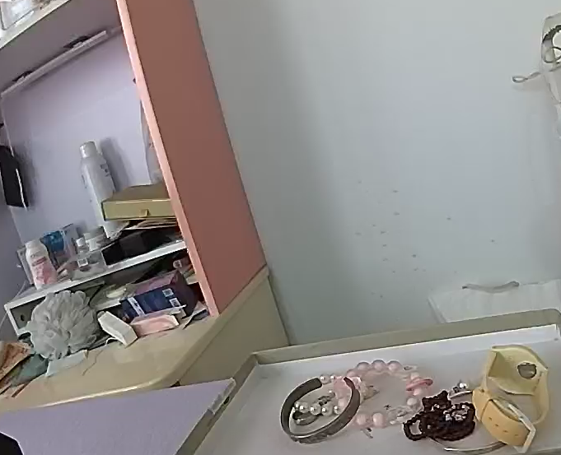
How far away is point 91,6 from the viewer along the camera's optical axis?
0.787 metres

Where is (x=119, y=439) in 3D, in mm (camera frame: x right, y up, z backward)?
(-169, -201, -459)

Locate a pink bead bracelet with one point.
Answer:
[373,374]

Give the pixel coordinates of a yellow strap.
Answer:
(509,394)

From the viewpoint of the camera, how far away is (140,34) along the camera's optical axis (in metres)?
0.719

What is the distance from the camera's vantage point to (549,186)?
2.666 ft

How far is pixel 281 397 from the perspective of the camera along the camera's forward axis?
434 millimetres

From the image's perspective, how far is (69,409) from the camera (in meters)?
0.572

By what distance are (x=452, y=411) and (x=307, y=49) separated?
0.723m

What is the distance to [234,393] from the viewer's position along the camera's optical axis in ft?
1.462

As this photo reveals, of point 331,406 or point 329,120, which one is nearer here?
point 331,406

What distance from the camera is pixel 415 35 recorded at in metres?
0.824

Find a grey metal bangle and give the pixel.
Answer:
(313, 428)

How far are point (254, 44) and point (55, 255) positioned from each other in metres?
0.584

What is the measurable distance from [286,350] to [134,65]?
48.6 cm

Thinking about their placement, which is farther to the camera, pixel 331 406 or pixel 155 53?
pixel 155 53

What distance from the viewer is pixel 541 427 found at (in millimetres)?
281

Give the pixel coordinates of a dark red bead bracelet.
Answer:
(438, 420)

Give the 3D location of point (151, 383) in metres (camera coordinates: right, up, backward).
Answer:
(-0.165, -0.185, -0.600)

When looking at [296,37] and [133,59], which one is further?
[296,37]

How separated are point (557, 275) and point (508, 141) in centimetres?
26.9
